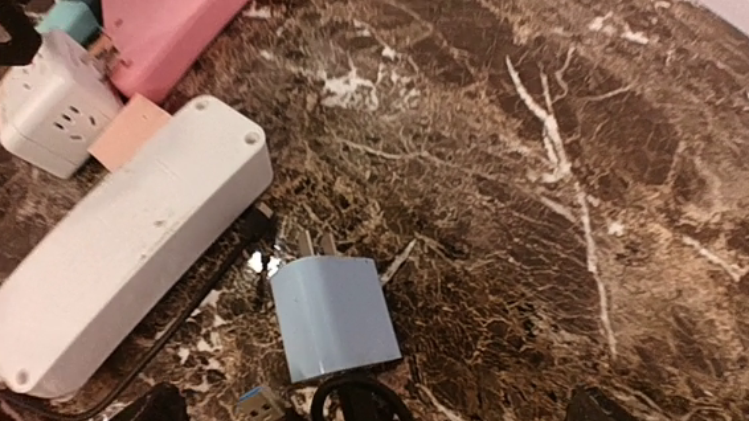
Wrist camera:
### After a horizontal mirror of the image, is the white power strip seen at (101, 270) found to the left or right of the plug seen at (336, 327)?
right

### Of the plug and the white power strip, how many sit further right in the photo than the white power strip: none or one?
one

